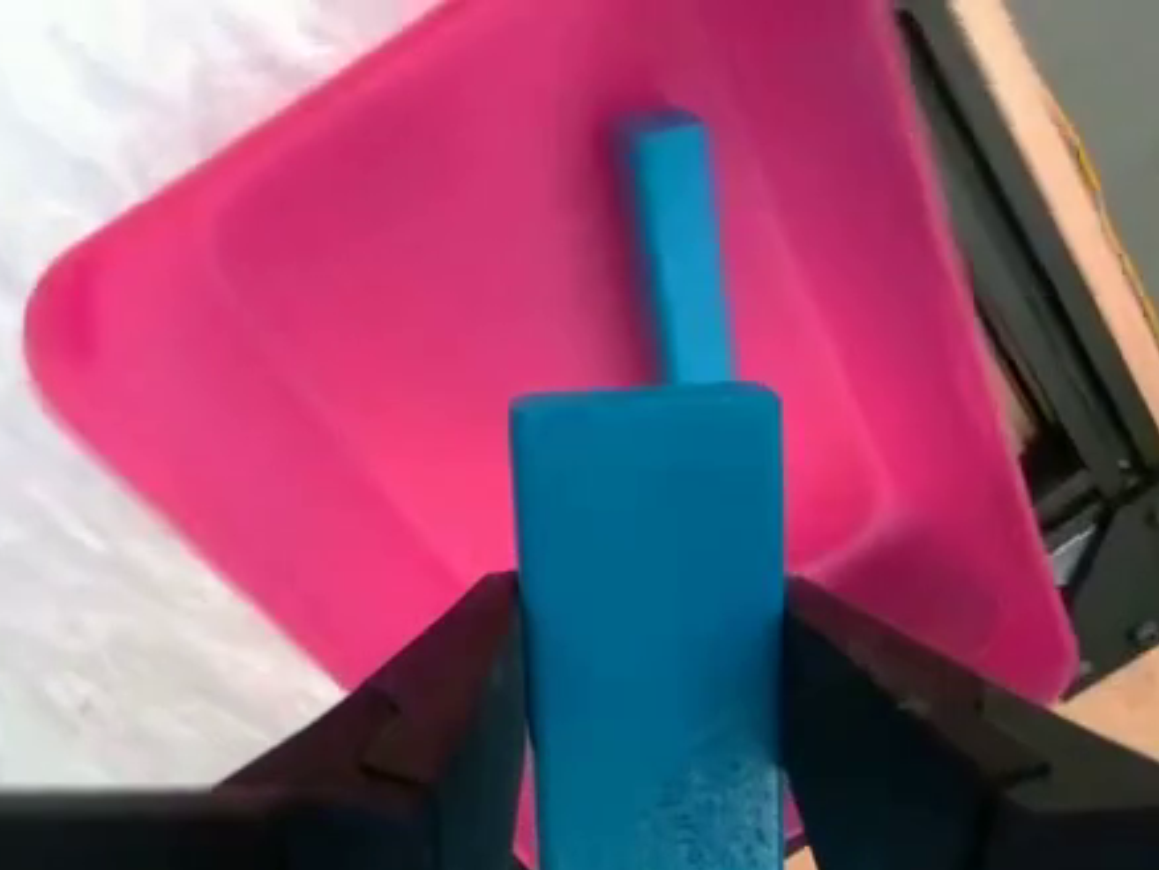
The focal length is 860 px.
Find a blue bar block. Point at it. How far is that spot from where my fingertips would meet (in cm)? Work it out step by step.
Where the fingertips would meet: at (635, 623), depth ~ 10.9 cm
Blue bar block: at (646, 464), depth ~ 9.0 cm
Ahead = object depth - fingertip depth = 9.0 - 10.9 = -1.9 cm
Right of the fingertips ~ -0.1 cm
Down from the fingertips ~ -2.0 cm
Total distance = sqrt(ahead**2 + right**2 + down**2) = sqrt((-1.9)**2 + (-0.1)**2 + (-2.0)**2) = 2.8 cm
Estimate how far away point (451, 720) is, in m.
0.070
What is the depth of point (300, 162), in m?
0.170
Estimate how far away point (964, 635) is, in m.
0.209
